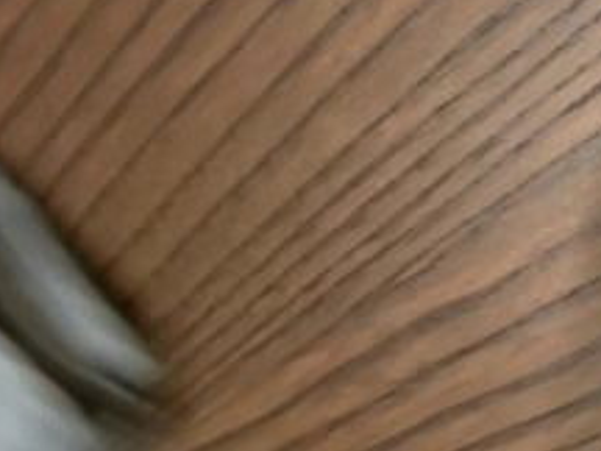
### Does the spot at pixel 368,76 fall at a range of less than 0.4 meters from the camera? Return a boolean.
true

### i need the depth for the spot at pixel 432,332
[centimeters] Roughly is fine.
Close to 18 centimeters.

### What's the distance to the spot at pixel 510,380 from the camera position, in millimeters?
Looks like 175 millimeters.

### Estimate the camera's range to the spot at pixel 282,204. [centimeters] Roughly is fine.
Somewhere near 20 centimeters.

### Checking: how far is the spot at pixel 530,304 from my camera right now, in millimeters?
Looks like 169 millimeters.

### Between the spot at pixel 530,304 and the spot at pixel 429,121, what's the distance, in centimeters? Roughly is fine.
roughly 4 centimeters

